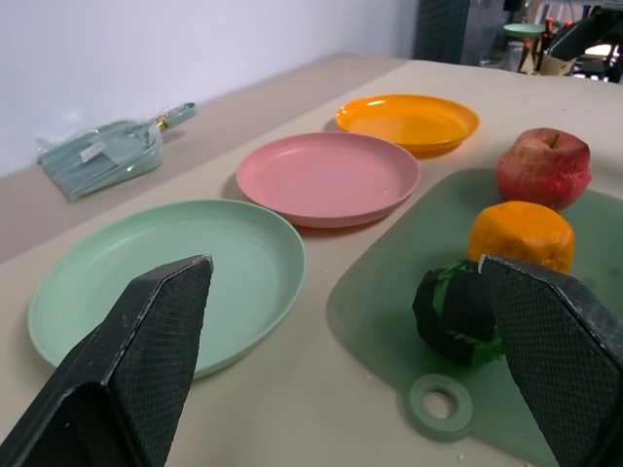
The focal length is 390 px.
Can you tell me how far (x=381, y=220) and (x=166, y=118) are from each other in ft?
1.067

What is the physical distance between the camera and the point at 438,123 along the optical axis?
21.56 inches

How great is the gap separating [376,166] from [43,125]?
426 millimetres

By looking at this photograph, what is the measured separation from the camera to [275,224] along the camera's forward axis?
32.7 cm

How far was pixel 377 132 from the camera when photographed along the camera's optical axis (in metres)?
0.525

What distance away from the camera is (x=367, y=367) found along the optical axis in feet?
0.772

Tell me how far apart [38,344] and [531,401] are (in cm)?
26.1

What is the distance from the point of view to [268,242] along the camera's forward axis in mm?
330

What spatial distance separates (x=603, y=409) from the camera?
6.0 cm

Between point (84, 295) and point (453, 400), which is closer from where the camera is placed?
point (453, 400)

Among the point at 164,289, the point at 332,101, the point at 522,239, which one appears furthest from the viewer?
the point at 332,101

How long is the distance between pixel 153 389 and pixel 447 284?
7.03 inches

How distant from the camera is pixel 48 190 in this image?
17.23 inches

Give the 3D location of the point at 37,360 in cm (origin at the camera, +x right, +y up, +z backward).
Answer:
(-17.4, -7.9, -24.0)

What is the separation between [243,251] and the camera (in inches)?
12.82

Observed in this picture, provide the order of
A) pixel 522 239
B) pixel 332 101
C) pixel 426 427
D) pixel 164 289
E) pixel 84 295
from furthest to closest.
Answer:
pixel 332 101, pixel 84 295, pixel 522 239, pixel 426 427, pixel 164 289

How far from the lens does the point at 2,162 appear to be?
463mm

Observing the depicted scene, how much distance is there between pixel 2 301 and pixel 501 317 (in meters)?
0.345

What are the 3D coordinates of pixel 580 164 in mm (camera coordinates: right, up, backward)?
(227, 60, -319)

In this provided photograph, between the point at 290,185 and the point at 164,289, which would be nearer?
the point at 164,289

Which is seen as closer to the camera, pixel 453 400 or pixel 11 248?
pixel 453 400

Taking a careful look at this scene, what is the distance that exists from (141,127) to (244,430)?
424mm

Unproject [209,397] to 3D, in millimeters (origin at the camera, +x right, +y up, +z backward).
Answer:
(-59, -94, -223)
